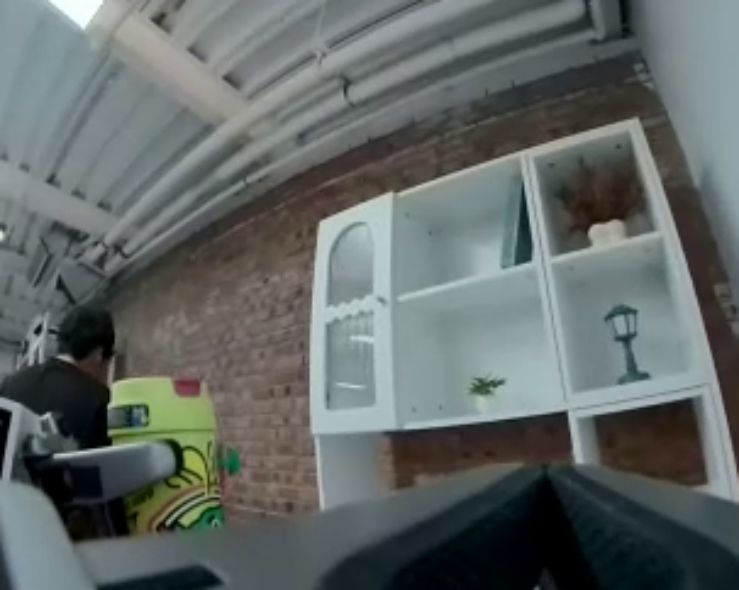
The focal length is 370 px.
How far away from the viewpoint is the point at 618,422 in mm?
802

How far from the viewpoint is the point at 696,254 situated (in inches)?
29.59

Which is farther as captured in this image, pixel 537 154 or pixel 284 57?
pixel 284 57

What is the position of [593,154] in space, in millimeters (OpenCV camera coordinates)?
(538, -368, 774)

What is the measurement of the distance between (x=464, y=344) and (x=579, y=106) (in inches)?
39.48

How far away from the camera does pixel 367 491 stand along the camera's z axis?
44.38 inches

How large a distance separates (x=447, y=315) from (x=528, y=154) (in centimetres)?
52.5

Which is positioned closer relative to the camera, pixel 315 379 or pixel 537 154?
pixel 537 154

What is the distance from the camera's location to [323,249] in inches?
48.65

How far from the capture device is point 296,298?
180.8 centimetres

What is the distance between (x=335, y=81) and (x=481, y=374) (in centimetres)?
135.9

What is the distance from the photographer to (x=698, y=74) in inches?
22.43

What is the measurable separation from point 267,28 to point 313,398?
1693 mm

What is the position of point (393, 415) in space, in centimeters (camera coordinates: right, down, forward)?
(4.7, 28.8, 89.3)

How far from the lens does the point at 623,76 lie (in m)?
1.048

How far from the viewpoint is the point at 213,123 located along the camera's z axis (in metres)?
2.039

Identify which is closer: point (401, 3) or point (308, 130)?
point (401, 3)

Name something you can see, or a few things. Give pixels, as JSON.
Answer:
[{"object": "cup", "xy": [198, 476]}]
